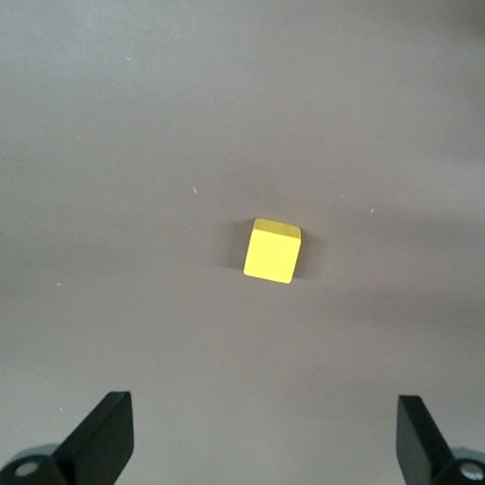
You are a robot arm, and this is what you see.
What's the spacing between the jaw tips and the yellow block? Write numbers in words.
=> thirty centimetres
